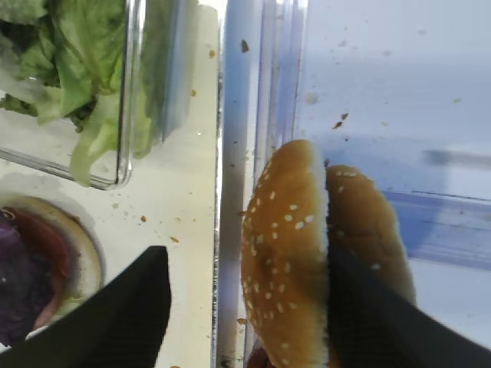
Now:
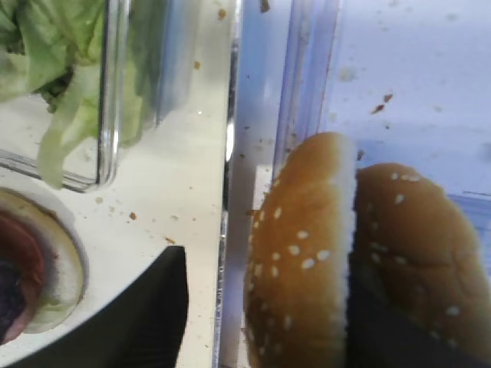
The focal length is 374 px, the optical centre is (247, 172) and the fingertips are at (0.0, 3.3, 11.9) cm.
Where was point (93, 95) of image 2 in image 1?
[113, 117]
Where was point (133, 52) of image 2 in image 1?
[144, 84]
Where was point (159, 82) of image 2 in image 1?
[165, 106]
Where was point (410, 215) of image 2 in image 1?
[346, 198]
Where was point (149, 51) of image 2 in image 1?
[156, 83]
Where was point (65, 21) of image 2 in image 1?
[92, 62]
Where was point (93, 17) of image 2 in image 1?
[113, 58]
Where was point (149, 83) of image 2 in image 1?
[156, 107]
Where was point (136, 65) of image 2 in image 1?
[146, 93]
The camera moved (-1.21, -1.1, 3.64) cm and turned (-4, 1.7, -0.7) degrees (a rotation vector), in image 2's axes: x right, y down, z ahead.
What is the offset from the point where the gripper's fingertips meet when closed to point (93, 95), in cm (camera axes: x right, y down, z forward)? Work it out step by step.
Same point in image 1: (113, 117)
Lens distortion: small
With the camera's turn undone = (113, 117) rotated by (4, -1.7, 0.7) degrees = (99, 87)
Parallax in y = 87 - 95 = -8 px, too small to triangulate
Depth by eye ≈ 13.5 cm
Right of the camera = (x - centre x) × depth / focal length = (93 - 247) × 13.5 / 374 = -5.6 cm
Down from the camera = (y - centre y) × depth / focal length = (95 - 172) × 13.5 / 374 = -2.8 cm
Offset = (right, down, depth) - fingertips = (-5.6, -2.8, 13.5) - (0.0, 3.3, 11.9) = (-5.6, -6.1, 1.6) cm
Between the fingers? no
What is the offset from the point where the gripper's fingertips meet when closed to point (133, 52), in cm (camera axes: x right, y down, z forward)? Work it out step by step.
Same point in image 1: (144, 84)
Lens distortion: small
With the camera's turn undone = (144, 84) rotated by (4, -1.7, 0.7) degrees = (131, 54)
Parallax in x = 131 - 133 = -2 px, too small to triangulate
Depth by eye ≈ 13.5 cm
Right of the camera = (x - centre x) × depth / focal length = (133 - 247) × 13.5 / 374 = -4.1 cm
Down from the camera = (y - centre y) × depth / focal length = (52 - 172) × 13.5 / 374 = -4.3 cm
Offset = (right, down, depth) - fingertips = (-4.1, -4.3, 13.5) - (0.0, 3.3, 11.9) = (-4.1, -7.6, 1.6) cm
Between the fingers? no
